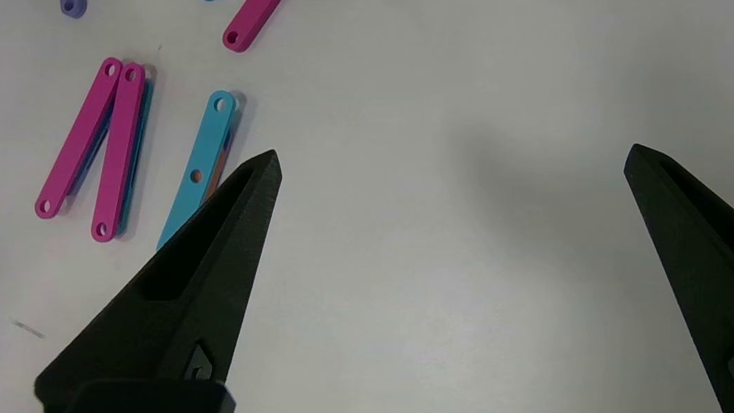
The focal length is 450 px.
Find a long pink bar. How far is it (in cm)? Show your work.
Position in the image: (128, 96)
Endpoints: (102, 241), (134, 63)
Span in pixels = sqrt((134 - 102)**2 + (241 - 63)**2) = 181 px
True span ~ 12.8 cm
Distance = focal length * true span / span in pixels = 450 * 12.8 / 181 = 31.8 cm
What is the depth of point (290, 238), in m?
0.289
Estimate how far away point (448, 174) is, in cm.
26.8
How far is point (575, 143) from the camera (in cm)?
25.2
